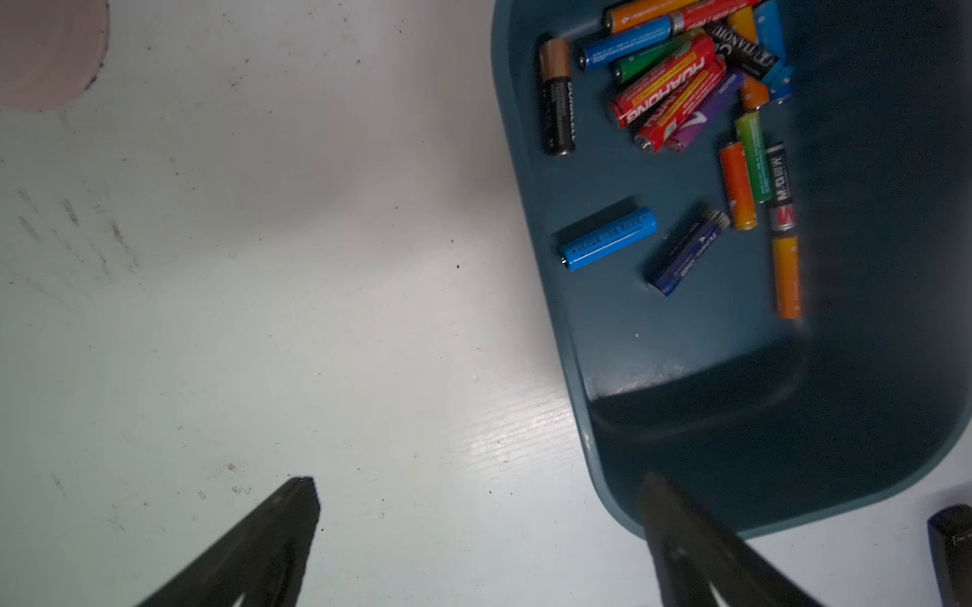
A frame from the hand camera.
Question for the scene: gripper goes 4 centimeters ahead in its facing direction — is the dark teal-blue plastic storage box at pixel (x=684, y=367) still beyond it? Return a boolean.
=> True
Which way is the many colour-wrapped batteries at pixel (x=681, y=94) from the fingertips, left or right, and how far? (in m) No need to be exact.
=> 0.10 meters right or so.
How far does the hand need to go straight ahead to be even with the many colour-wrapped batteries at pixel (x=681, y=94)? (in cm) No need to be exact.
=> Something like 13 centimeters.
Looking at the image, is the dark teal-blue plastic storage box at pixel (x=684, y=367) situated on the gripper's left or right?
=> The dark teal-blue plastic storage box at pixel (x=684, y=367)? right.
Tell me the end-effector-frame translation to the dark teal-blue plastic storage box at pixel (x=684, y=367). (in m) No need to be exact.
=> In the end effector's own frame, reaching the dark teal-blue plastic storage box at pixel (x=684, y=367) takes a move of 0.12 meters right, 0.04 meters down and 0.10 meters forward.
